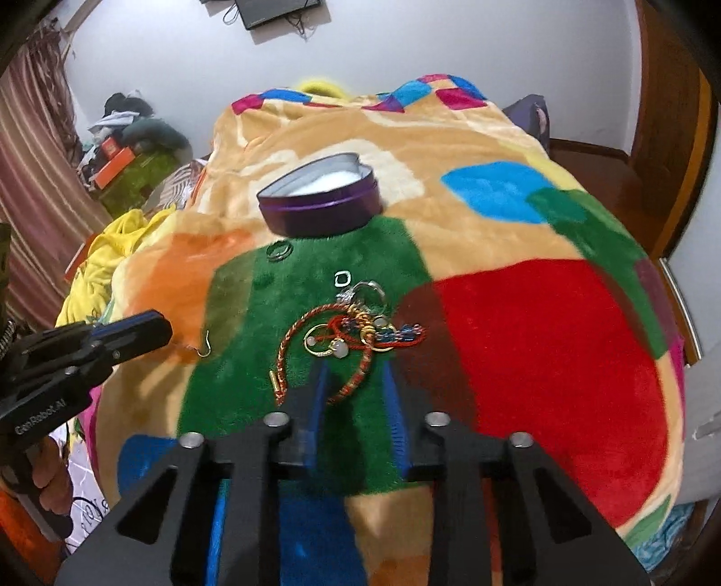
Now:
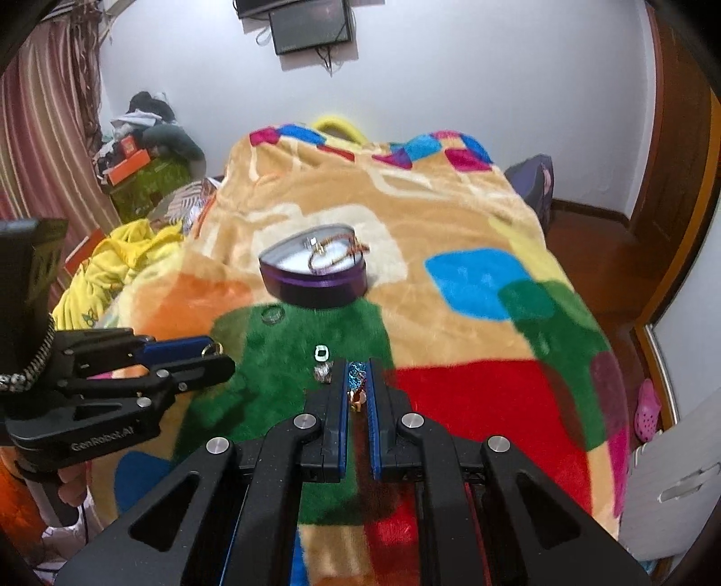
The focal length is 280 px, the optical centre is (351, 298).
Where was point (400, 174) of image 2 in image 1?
[395, 114]
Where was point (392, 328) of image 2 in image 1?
[421, 238]
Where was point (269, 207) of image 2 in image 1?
[262, 159]
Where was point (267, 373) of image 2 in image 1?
[281, 310]
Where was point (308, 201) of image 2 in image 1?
[303, 145]
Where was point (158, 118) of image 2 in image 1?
[136, 115]
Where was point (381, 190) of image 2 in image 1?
[378, 123]
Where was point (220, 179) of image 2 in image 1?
[208, 157]
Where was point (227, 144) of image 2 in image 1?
[210, 125]
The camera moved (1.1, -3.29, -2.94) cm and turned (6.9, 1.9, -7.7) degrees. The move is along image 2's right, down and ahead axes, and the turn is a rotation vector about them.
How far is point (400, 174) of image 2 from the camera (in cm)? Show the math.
In image 1: (395, 114)
Lens distortion: too large to triangulate
Estimated depth ≈ 63.4 cm
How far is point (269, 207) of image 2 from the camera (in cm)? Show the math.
In image 1: (262, 159)
Lens distortion: too large to triangulate
Estimated depth ≈ 39.2 cm
